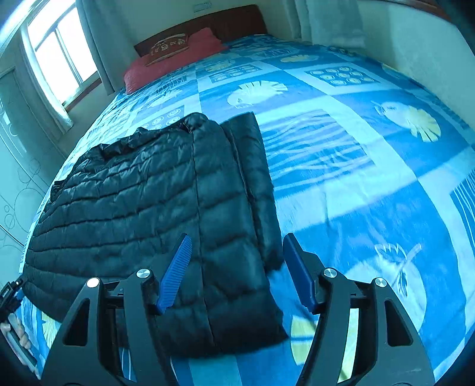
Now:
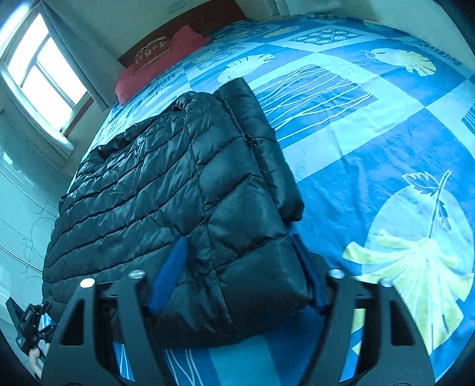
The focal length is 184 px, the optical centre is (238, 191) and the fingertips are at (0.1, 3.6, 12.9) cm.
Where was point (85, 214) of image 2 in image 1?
[82, 217]
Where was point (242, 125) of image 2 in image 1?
[246, 176]
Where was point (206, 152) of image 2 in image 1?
[210, 196]
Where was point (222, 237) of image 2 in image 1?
[214, 279]
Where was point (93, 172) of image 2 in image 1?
[93, 172]
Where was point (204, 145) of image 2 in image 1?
[209, 188]
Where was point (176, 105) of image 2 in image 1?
[184, 123]
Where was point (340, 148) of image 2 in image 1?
[327, 211]
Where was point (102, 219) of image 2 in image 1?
[100, 228]
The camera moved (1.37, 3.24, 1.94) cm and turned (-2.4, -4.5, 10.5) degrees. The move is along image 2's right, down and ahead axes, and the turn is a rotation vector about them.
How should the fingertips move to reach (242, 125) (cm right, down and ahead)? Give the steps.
In image 1: (246, 176)
Lens distortion: small
Without the rotation = (246, 176) rotated by (2.4, 4.5, -10.5) degrees = (257, 166)
Shift in y = 166 - 125 = 41 px
Pixels from centre = 166 - 191 = -25 px
Depth = (focal length * move down - pixels from centre * move ahead) / shift = (184 * 3.24 - (-25) * 1.94) / 41 = (596.16 - (-48.5)) / 41 = 644.66 / 41 = 15.7 cm
Right of the camera ~ 0.4 cm
Down from the camera ~ -5.9 cm
Offset = (right, down, depth) - fingertips = (0.4, -5.9, 15.7) - (0.1, 3.6, 12.9) = (0.3, -9.5, 2.8) cm
Between the fingers? no
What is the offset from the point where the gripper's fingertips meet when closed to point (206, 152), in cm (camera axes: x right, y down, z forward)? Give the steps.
In image 1: (210, 196)
Lens distortion: small
Without the rotation = (210, 196) rotated by (2.4, 4.5, -10.5) degrees = (225, 192)
Shift in y = 192 - 152 = 40 px
Pixels from centre = 192 - 191 = 1 px
Depth = (focal length * move down - pixels from centre * move ahead) / shift = (184 * 3.24 - 1 * 1.94) / 40 = (596.16 - 1.94) / 40 = 594.22 / 40 = 14.9 cm
Right of the camera = (x - centre x) * depth / focal length = (206 - 238) * 14.9 / 184 = -2.6 cm
Down from the camera = (y - centre y) * depth / focal length = (152 - 191) * 14.9 / 184 = -3.2 cm
Offset = (right, down, depth) - fingertips = (-2.6, -3.2, 14.9) - (0.1, 3.6, 12.9) = (-2.7, -6.8, 2.0) cm
Between the fingers? no
